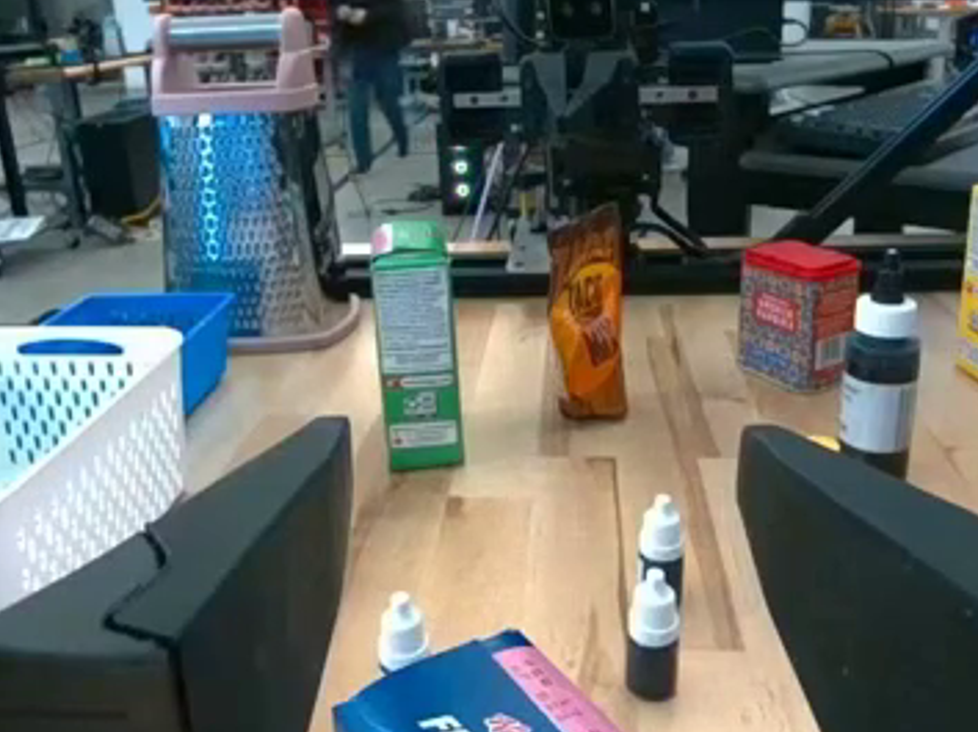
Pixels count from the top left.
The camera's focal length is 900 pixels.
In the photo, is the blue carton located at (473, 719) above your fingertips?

No.

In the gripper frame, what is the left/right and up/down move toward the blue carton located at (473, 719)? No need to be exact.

It's 1cm left and 7cm down.

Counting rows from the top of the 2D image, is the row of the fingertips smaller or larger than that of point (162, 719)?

The row number is smaller for the fingertips.

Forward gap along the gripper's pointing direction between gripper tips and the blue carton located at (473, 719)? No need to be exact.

3cm.

